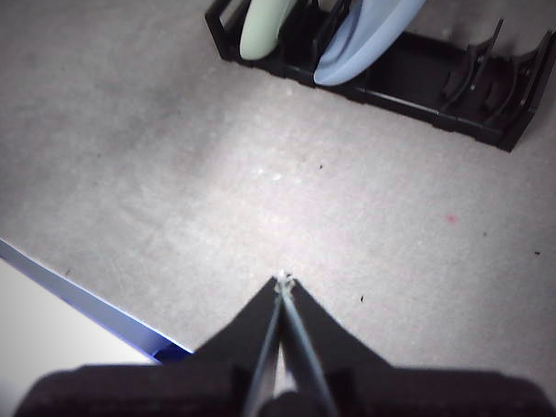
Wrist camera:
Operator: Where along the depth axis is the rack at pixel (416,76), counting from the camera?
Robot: It's 0.519 m away.
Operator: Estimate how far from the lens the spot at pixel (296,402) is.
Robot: The spot at pixel (296,402) sits about 0.074 m away.
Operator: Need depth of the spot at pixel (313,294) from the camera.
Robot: Depth: 0.445 m.
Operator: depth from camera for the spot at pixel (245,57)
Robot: About 0.501 m from the camera.
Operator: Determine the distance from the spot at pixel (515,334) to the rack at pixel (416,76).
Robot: ~0.320 m
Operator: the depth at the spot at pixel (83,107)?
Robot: Roughly 0.597 m from the viewpoint.
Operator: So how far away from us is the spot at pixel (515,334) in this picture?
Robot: Roughly 0.398 m.
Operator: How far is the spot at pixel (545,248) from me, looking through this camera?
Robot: 0.423 m or so.
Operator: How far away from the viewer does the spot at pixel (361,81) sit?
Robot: Estimated at 0.506 m.
